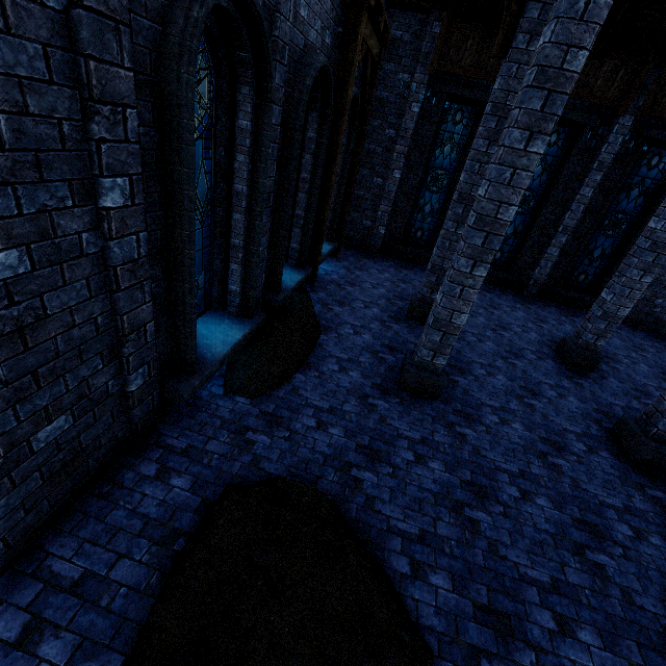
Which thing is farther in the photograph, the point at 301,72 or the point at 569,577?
the point at 301,72

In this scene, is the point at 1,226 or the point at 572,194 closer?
the point at 1,226

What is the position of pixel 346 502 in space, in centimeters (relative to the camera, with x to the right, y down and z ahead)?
(16, 203, 400)

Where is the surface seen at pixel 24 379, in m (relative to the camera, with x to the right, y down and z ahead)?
(-2.29, 0.34, 2.47)

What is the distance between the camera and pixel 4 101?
1879mm

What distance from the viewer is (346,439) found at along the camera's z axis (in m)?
4.82

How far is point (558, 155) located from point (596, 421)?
874cm

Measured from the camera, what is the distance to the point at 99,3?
7.02 ft

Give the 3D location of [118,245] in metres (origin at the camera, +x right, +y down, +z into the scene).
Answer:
(-1.84, -0.75, 2.85)

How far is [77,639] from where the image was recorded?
8.47ft

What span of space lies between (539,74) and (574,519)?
5543 millimetres

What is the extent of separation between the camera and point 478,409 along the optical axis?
6.06 meters

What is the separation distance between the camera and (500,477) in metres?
4.82

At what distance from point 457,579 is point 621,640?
1.67m

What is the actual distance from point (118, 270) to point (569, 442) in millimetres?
7094

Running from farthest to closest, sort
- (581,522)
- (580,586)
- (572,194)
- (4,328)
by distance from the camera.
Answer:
(572,194) > (581,522) > (580,586) > (4,328)

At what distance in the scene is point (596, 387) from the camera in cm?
765

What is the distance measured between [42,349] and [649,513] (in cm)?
759

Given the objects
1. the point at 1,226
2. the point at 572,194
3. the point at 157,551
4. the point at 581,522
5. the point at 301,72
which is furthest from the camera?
the point at 572,194

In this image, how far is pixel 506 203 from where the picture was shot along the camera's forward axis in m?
4.40

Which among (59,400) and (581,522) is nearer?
(59,400)

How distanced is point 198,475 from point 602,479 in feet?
19.6

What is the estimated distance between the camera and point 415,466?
467 centimetres
